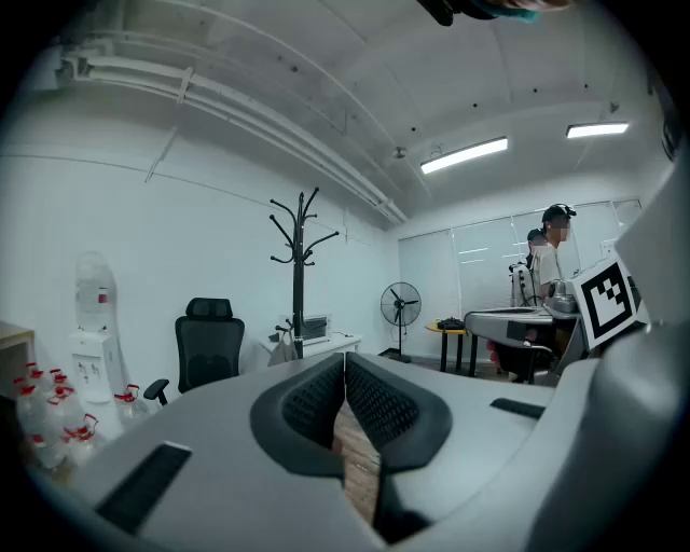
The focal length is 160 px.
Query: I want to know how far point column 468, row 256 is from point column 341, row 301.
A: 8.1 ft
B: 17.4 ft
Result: A
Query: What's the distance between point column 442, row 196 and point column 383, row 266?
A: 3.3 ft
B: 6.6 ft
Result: B
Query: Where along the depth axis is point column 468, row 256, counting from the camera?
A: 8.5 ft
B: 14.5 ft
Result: A
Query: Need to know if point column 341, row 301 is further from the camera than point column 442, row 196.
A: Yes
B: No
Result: B
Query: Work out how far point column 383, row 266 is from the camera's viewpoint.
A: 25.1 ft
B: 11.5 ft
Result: B
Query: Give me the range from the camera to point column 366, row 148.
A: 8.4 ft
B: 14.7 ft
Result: A
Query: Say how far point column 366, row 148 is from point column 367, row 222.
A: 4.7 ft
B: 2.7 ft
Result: A
